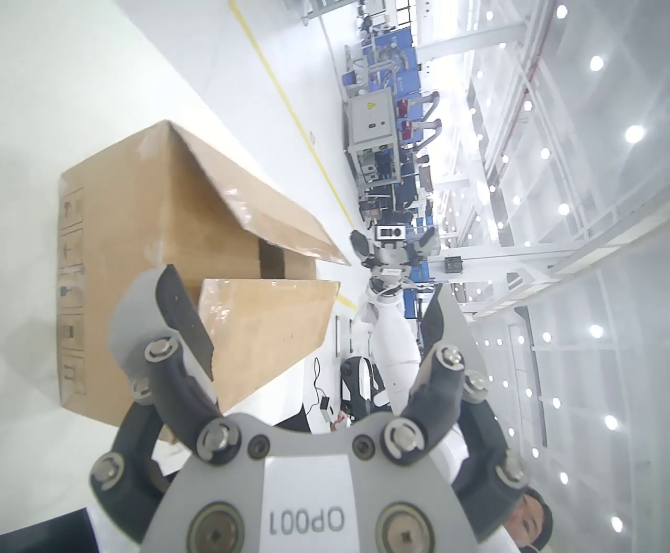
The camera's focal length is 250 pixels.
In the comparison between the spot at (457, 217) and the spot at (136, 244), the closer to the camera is the spot at (136, 244).
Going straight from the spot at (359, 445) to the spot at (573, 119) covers 6.38 m.
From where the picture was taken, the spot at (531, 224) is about 4.97 m away.
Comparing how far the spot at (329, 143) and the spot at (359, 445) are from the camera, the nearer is the spot at (359, 445).
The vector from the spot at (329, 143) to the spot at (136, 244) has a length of 3.79 m.
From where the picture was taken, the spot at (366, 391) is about 3.08 m away.
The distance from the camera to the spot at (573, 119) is 3.88 m.
